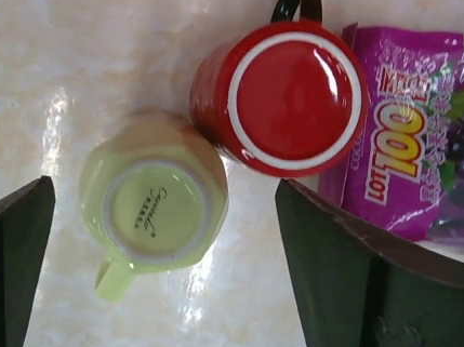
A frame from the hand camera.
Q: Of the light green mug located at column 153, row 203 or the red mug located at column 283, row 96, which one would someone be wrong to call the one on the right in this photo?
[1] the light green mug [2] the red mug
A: [1] the light green mug
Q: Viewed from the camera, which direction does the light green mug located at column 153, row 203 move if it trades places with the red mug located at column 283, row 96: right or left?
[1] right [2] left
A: [1] right
